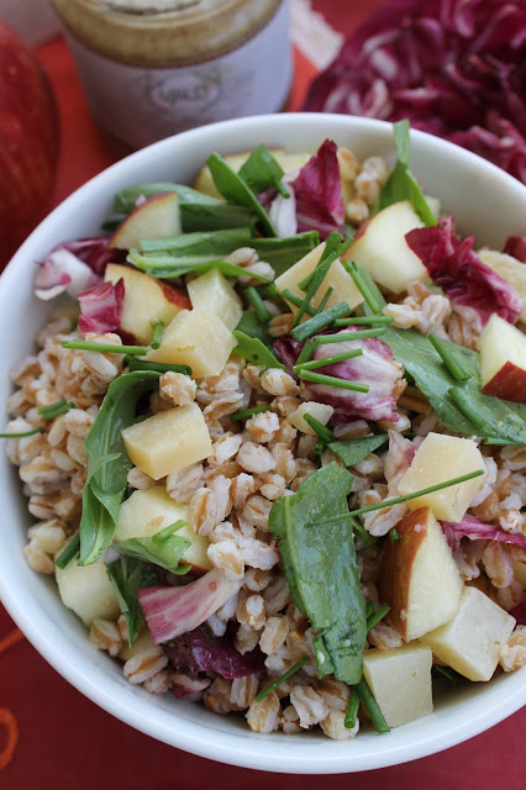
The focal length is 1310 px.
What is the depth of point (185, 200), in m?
0.37
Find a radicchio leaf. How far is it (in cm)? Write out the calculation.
Position in the image: (353, 370)
Endpoints: (275, 342), (394, 398)
Span in the image = sqrt((394 - 275)**2 + (398 - 342)**2) = 132 px
Physical span ~ 3.3 cm
Depth = focal length * physical span / span in the image = 1310 * 3.3 / 132 = 32.8 cm
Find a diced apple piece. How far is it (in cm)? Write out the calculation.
Position in the image: (420, 577)
Endpoints: (419, 509), (420, 636)
Span in the image = sqrt((420 - 419)**2 + (636 - 509)**2) = 127 px
Physical span ~ 3.1 cm
Depth = focal length * physical span / span in the image = 1310 * 3.1 / 127 = 32.0 cm
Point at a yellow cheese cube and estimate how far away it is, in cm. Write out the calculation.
Position in the image: (472, 636)
Endpoints: (455, 669), (492, 601)
Span in the image = sqrt((492 - 455)**2 + (669 - 601)**2) = 77 px
Physical span ~ 1.9 cm
Depth = focal length * physical span / span in the image = 1310 * 1.9 / 77 = 32.3 cm
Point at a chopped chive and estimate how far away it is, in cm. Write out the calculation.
Position in the image: (403, 498)
Endpoints: (310, 526), (484, 472)
Span in the image = sqrt((484 - 310)**2 + (526 - 472)**2) = 182 px
Physical span ~ 4.4 cm
Depth = focal length * physical span / span in the image = 1310 * 4.4 / 182 = 31.7 cm
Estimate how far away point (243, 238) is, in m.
0.36
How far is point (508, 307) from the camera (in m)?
0.35
